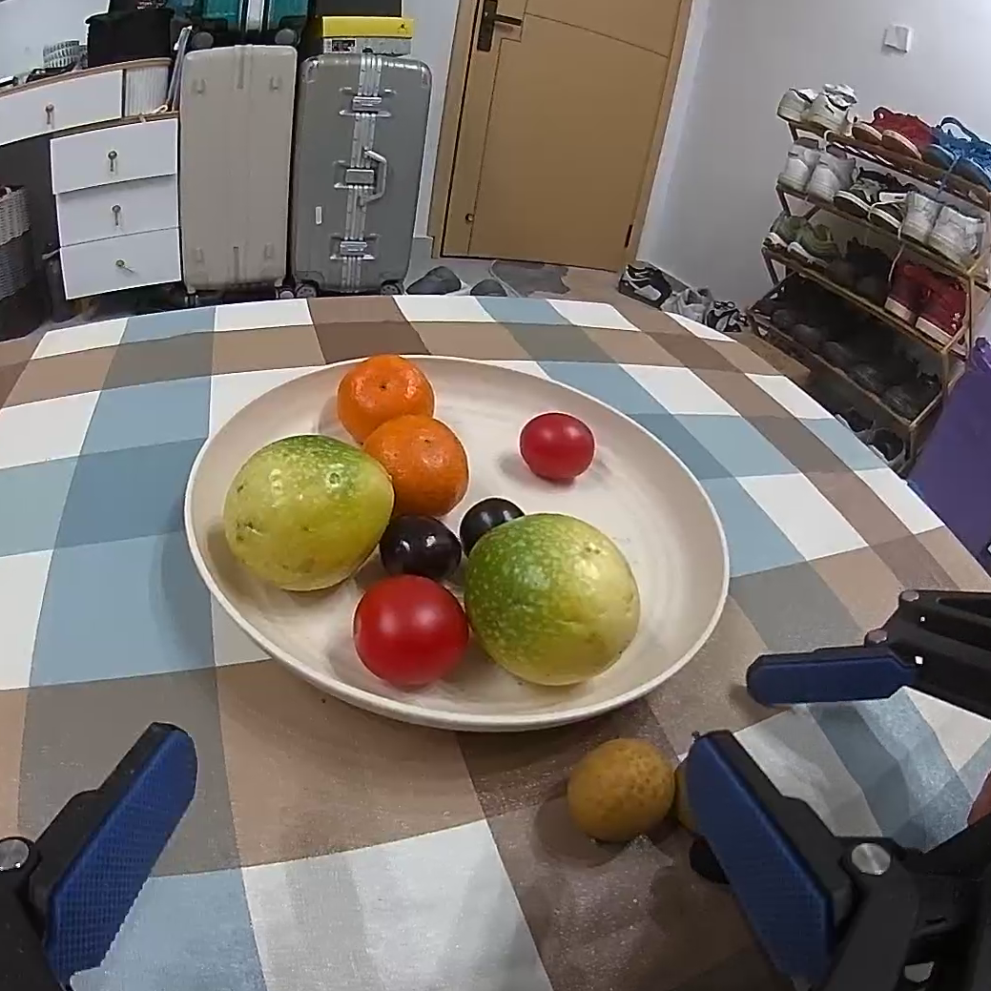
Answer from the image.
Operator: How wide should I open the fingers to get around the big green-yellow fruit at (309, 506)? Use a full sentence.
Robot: A grasp on the big green-yellow fruit at (309, 506) requires a jaw opening of about 0.053 meters.
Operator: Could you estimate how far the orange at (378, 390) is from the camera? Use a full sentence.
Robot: The camera is separated from the orange at (378, 390) by 0.269 meters.
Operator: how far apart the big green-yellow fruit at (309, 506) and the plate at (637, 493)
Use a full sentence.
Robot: Between the big green-yellow fruit at (309, 506) and the plate at (637, 493), the distance is 0.167 meters.
